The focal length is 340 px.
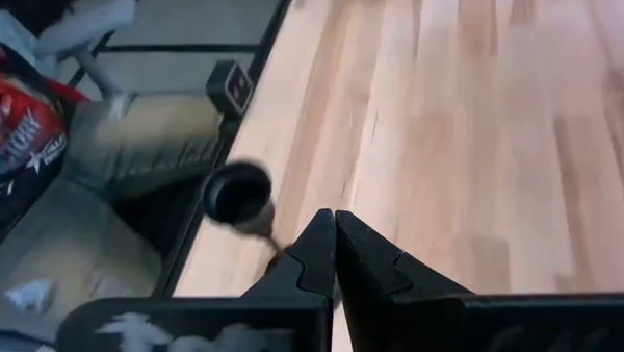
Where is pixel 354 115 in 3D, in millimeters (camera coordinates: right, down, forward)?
(45, -66, 369)

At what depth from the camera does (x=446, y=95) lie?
1.178 ft

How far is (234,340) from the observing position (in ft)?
0.122

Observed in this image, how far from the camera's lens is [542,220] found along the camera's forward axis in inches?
10.97

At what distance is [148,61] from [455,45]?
1923 millimetres

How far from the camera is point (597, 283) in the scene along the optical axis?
24.9 cm

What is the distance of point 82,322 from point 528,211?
32.2 cm

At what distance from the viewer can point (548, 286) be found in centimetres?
25.4

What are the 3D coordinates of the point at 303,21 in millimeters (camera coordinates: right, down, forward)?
(-13, -214, 467)

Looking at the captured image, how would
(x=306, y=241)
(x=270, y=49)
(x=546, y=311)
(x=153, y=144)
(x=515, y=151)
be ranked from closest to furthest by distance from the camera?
(x=546, y=311)
(x=306, y=241)
(x=515, y=151)
(x=270, y=49)
(x=153, y=144)

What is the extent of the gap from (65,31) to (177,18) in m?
1.585

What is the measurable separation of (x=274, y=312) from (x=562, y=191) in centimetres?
33.1

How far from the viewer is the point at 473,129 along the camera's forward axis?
0.333 m

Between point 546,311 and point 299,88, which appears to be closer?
point 546,311

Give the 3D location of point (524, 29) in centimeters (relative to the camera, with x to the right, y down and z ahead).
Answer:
(24.3, -16.7, 38.6)

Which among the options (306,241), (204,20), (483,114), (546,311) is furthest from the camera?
(204,20)

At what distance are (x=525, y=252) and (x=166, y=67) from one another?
6.415 feet

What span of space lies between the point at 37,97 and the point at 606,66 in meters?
0.786

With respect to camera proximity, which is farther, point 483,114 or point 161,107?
point 161,107

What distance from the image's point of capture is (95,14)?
68.7 cm

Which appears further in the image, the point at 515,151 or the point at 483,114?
the point at 483,114

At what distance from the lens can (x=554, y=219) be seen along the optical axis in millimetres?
277

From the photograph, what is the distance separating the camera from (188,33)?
1952 millimetres
